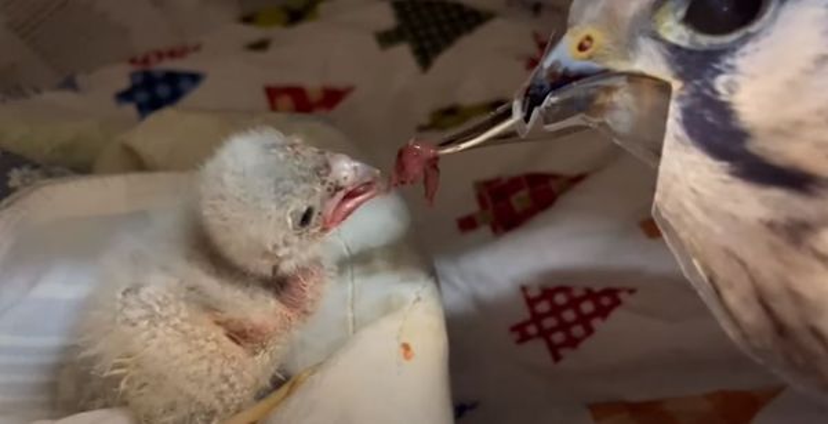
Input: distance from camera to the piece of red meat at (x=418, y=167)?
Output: About 50.9 centimetres.
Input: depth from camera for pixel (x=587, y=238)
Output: 62.5 centimetres from the camera.
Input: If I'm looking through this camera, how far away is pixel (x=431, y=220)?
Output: It's about 66.2 centimetres away.
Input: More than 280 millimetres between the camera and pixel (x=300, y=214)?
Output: yes
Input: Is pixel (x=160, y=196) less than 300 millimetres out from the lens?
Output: no
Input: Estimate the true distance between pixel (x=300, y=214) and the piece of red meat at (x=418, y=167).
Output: Roughly 3.9 centimetres in a straight line.
